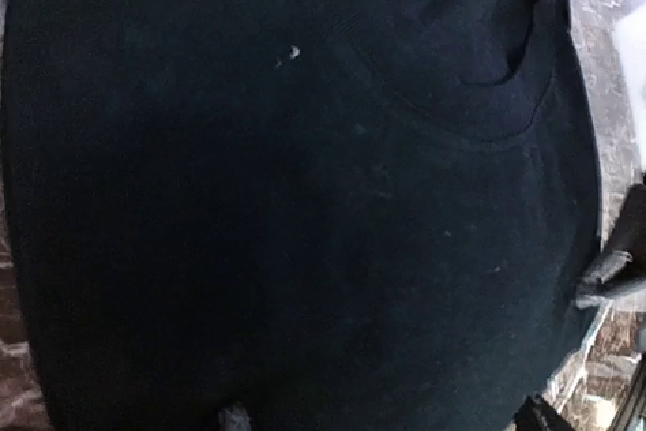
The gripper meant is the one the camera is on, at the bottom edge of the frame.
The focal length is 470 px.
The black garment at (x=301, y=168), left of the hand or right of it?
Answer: Left
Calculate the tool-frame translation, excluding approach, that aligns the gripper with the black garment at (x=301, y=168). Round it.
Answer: Left by 2 cm / up by 4 cm
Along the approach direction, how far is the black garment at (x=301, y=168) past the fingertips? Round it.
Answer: Approximately 5 cm
